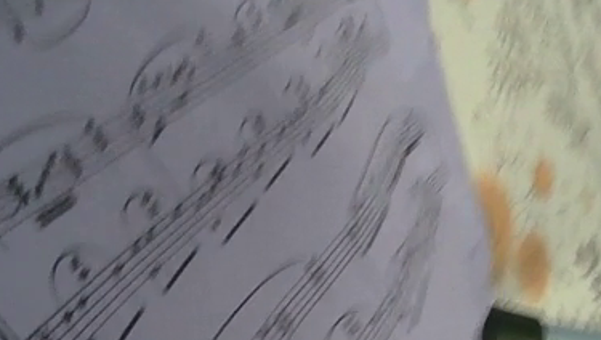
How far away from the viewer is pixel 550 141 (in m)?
0.300

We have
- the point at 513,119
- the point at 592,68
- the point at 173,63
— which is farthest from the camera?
the point at 592,68

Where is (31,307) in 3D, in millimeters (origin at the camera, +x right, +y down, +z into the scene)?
(-49, 25, 127)

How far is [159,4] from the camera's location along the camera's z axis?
0.156 meters

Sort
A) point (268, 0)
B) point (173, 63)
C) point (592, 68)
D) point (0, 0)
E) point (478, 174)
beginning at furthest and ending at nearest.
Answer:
1. point (592, 68)
2. point (478, 174)
3. point (268, 0)
4. point (173, 63)
5. point (0, 0)

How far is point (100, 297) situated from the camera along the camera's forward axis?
13.7cm

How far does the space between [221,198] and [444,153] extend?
0.100m

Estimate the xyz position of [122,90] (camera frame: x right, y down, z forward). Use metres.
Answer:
(-0.037, -0.016, 0.146)

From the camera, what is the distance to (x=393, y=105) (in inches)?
8.55

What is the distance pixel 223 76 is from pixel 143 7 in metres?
0.025

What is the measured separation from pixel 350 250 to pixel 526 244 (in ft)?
0.369

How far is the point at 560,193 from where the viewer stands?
304mm

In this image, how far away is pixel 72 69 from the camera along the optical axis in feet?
0.456

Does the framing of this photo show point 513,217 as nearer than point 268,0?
No

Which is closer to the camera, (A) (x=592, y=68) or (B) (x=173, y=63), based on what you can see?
(B) (x=173, y=63)

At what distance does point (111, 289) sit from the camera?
13.9 cm

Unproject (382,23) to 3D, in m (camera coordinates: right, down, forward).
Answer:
(0.025, -0.045, 0.215)

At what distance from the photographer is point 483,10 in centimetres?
26.3

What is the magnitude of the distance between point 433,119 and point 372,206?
45mm

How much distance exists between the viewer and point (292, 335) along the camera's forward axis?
0.581 feet

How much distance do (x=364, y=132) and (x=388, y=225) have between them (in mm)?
30

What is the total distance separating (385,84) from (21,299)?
4.99 inches

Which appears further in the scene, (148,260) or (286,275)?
(286,275)
